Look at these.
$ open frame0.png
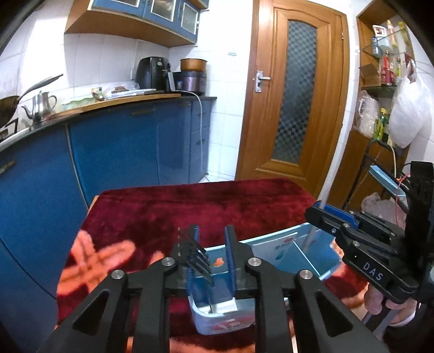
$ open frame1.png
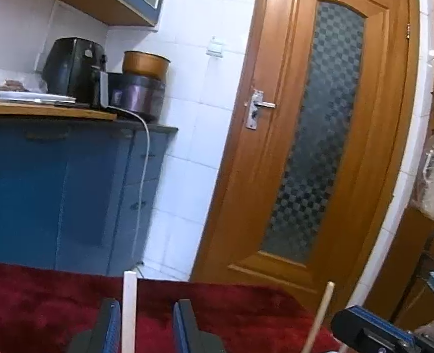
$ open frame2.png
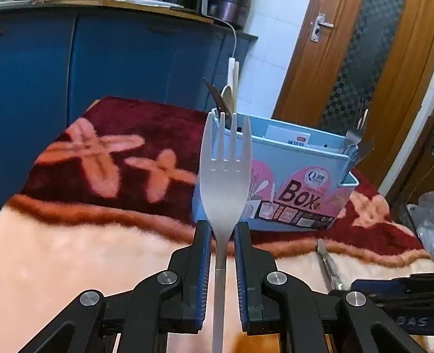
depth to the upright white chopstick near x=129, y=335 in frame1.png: 12.9cm
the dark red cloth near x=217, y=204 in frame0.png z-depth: 35.8cm
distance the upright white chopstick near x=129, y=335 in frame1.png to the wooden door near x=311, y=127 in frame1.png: 135.6cm
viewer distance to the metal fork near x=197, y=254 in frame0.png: 8.7cm
